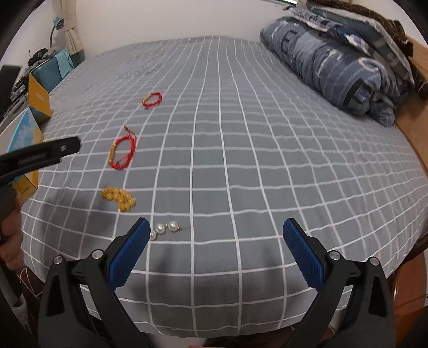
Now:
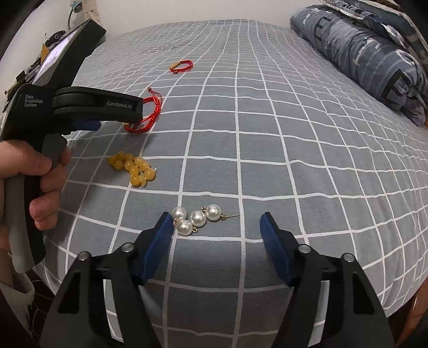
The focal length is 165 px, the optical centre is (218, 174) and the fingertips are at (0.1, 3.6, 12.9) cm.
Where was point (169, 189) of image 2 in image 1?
[145, 211]
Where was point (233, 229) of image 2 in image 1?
[186, 236]
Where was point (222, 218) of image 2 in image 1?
[179, 230]
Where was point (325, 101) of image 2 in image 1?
[274, 125]
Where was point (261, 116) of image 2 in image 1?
[211, 151]
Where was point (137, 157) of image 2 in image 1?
[121, 189]
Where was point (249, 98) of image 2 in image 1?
[204, 134]
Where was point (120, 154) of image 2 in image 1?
[109, 188]
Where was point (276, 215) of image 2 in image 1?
[216, 226]
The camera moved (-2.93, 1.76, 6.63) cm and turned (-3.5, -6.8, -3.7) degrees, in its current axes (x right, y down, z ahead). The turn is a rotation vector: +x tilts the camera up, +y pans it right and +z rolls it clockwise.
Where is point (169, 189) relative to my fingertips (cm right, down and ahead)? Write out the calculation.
In image 1: (145, 211)
Lens distortion: small
Corrected for the turn = (145, 211) rotated by (3.5, 6.8, 3.7) degrees = (166, 195)
Shift in y = 195 − 189 = 6 px, too small to triangulate
Estimated depth ≈ 13.1 cm
Right of the camera = (x − centre x) × depth / focal length = (169 − 218) × 13.1 / 165 = -3.9 cm
Down from the camera = (y − centre y) × depth / focal length = (189 − 174) × 13.1 / 165 = 1.2 cm
From the fingertips = (right, down, depth) − fingertips = (-3.9, 1.2, 13.1) − (0.1, 3.6, 12.9) = (-4.0, -2.4, 0.2) cm
Would closing now pinch that exact spot? no
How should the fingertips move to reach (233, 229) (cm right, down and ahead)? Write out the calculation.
In image 1: (186, 236)
Lens distortion: too large to triangulate
Estimated depth ≈ 11.2 cm
Right of the camera ≈ 1.0 cm
Down from the camera ≈ 3.9 cm
From the fingertips = (right, down, depth) − fingertips = (1.0, 3.9, 11.2) − (0.1, 3.6, 12.9) = (0.9, 0.3, -1.7) cm
Would closing now pinch that exact spot? yes
